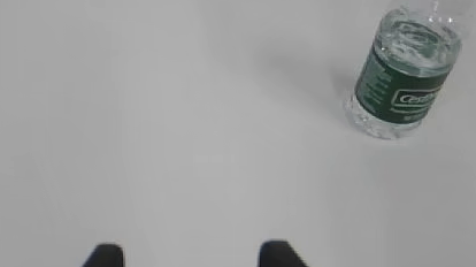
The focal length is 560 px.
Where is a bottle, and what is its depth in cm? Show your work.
Location: (425, 24)
Opposite edges: (386, 13), (459, 50)
Span in pixels = √((459 − 386)² + (50 − 13)²) = 82 px
Actual span ≈ 5.7 cm
Depth = focal length × actual span / span in pixels = 560 × 5.7 / 82 = 38.9 cm
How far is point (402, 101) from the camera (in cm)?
43.7
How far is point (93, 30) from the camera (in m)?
0.56
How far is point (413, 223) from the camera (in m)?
0.41
